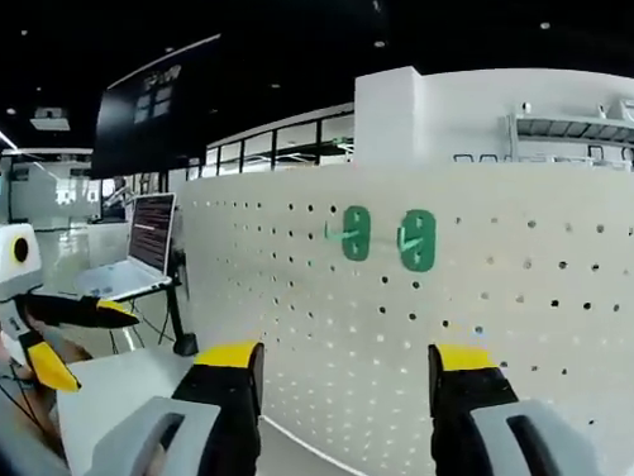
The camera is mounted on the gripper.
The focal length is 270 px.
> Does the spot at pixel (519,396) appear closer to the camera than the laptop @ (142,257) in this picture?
Yep.
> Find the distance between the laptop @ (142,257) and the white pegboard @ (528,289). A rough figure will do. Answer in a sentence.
Measured in 3D, the distance from the laptop @ (142,257) to the white pegboard @ (528,289) is 0.93 m.
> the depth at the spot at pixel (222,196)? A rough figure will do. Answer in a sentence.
The spot at pixel (222,196) appears at a camera distance of 0.35 m.
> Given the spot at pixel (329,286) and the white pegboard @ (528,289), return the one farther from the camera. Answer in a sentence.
Out of the spot at pixel (329,286) and the white pegboard @ (528,289), the one further from the camera is the spot at pixel (329,286).
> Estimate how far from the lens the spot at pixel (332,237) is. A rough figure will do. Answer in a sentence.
Relative to the camera, the spot at pixel (332,237) sits at a depth of 0.23 m.
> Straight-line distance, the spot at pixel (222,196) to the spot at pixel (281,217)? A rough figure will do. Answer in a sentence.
The spot at pixel (222,196) and the spot at pixel (281,217) sit about 0.13 m from each other.
